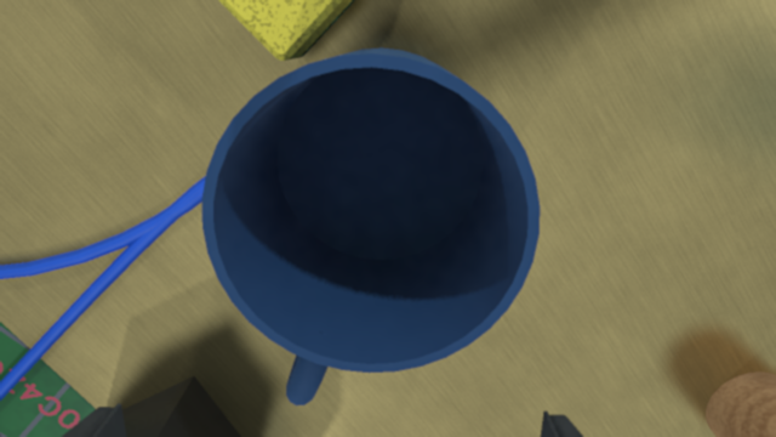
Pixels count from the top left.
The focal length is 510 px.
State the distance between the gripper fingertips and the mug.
10.9 cm.
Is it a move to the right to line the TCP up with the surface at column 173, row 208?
No.
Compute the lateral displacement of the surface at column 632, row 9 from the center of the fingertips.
Right by 10.0 cm.
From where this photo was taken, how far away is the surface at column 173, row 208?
20.6 cm.
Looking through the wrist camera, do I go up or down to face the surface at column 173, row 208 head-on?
Up.
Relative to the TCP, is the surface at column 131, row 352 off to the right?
No.
